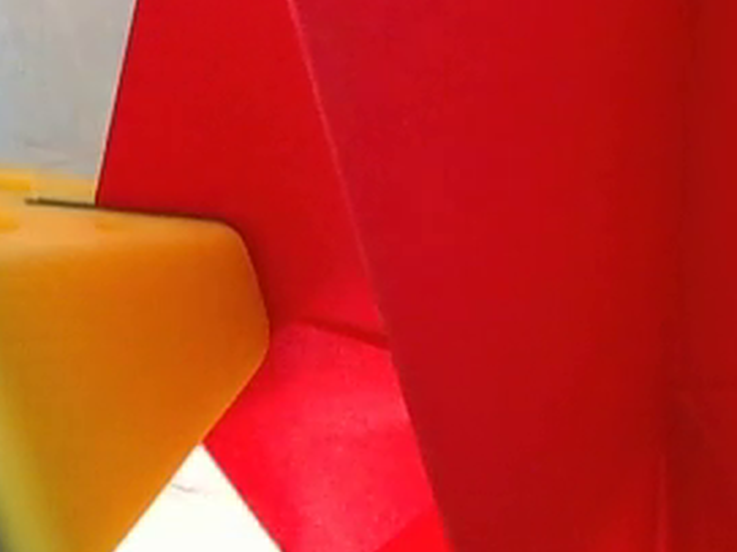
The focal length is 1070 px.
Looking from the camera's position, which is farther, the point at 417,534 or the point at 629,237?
the point at 417,534

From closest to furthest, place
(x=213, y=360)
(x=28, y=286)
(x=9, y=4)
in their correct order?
(x=28, y=286) → (x=213, y=360) → (x=9, y=4)

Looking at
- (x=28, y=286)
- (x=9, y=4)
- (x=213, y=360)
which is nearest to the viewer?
(x=28, y=286)

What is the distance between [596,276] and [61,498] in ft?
0.164

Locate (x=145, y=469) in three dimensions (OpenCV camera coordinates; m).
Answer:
(-0.021, 0.018, 0.103)

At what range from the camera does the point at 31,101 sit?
16.0cm

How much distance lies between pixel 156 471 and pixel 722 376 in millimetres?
55

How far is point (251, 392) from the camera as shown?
128 mm

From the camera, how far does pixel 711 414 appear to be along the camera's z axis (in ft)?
0.337

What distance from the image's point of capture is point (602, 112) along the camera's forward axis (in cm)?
8.8

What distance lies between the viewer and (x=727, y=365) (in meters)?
0.101

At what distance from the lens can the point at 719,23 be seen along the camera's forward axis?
94 mm

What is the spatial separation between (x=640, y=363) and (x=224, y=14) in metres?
0.055

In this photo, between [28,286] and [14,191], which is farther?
[14,191]

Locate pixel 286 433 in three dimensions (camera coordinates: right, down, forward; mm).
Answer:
(-10, 19, 128)

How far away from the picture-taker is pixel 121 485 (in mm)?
100

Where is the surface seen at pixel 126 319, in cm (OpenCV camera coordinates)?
(-2.2, 0.4, 10.0)

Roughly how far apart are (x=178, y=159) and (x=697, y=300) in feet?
0.186

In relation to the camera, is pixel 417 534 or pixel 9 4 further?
pixel 9 4

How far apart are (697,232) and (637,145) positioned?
0.042 feet

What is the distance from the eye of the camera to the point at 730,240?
0.323 ft

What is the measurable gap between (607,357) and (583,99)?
0.077 ft

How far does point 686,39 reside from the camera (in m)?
0.094
